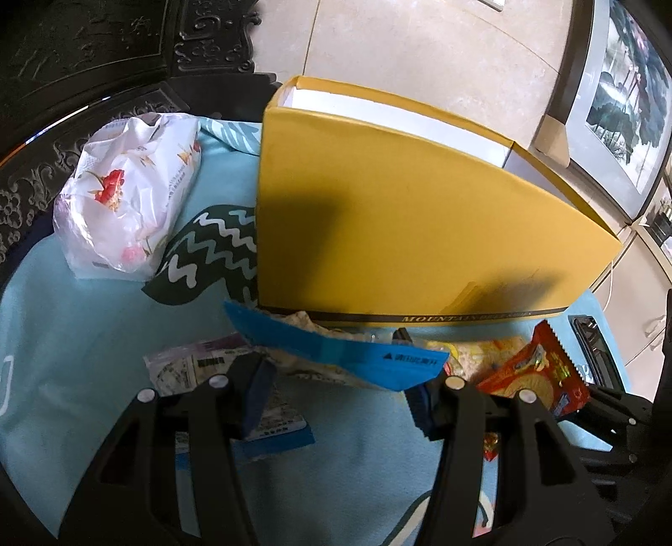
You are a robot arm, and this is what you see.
(1) Which of these is closer to the viewer: the surface at <437, 289> or the surface at <410, 319>?
[A] the surface at <437, 289>
[B] the surface at <410, 319>
Solution: A
(2) Say the depth of the yellow shoe box at pixel <403, 219>.
[A] 4.0 in
[B] 2.5 in
[C] 6.2 in
[D] 9.8 in
Solution: A
(3) distance camera the surface at <345, 216>
[A] 2.6 in
[B] 3.9 in
Solution: B
(4) Given 2.7 in, is the barcode at pixel <200, 364> nearer the camera than that?
[A] No
[B] Yes
Solution: A
